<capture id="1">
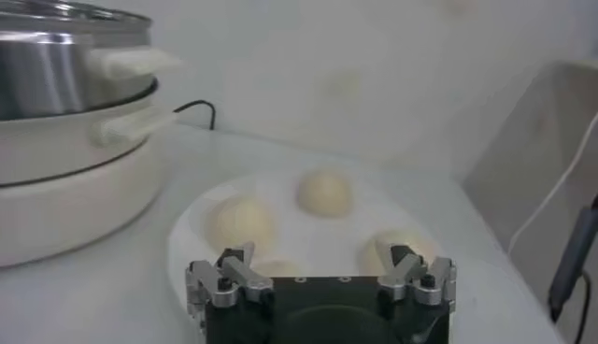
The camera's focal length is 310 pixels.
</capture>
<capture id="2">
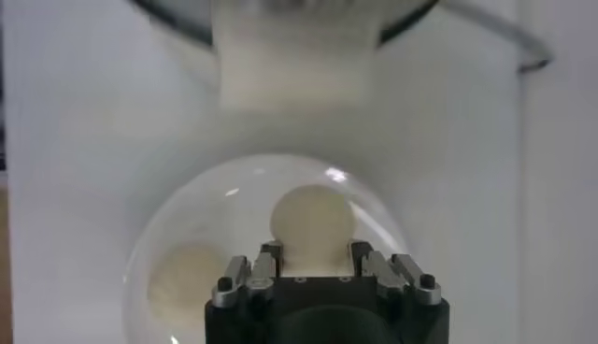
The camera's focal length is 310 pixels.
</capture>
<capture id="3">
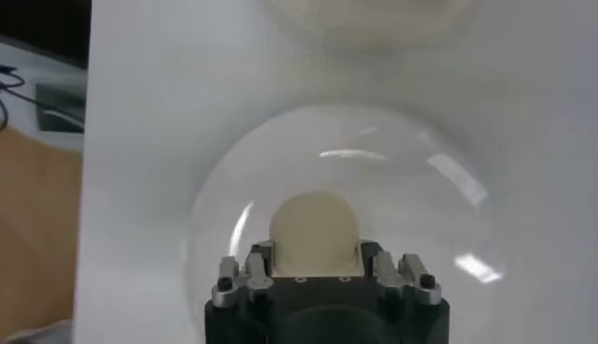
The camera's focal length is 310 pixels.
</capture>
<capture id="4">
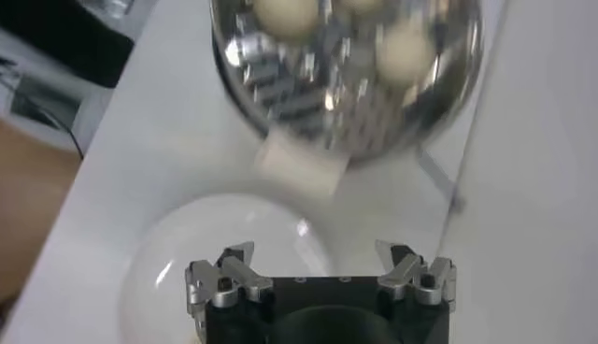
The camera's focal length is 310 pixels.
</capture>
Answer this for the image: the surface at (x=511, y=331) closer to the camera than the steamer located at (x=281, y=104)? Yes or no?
No

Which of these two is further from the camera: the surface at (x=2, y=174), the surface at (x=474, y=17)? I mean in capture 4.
Of the surface at (x=2, y=174) and the surface at (x=474, y=17), the one farther from the camera is the surface at (x=2, y=174).

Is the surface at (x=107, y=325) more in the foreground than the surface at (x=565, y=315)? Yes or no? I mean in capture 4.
Yes

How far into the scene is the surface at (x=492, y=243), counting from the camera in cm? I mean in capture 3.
The surface at (x=492, y=243) has a depth from the camera of 31.3 cm.

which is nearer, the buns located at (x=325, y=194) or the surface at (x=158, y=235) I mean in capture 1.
Of the buns located at (x=325, y=194) and the surface at (x=158, y=235), the camera is closer to the surface at (x=158, y=235).

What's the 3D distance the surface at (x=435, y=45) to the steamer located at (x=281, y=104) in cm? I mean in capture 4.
The surface at (x=435, y=45) and the steamer located at (x=281, y=104) sit about 20.4 cm from each other.

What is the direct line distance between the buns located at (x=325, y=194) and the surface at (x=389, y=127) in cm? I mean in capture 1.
The Euclidean distance from the buns located at (x=325, y=194) to the surface at (x=389, y=127) measures 24.0 cm.

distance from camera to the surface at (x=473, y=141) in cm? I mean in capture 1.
From where the picture was taken, the surface at (x=473, y=141) is about 55.7 cm away.

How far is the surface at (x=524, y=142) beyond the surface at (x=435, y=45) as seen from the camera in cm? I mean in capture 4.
Subtracting the depth of the surface at (x=435, y=45) from that of the surface at (x=524, y=142) gives 16.0 cm.

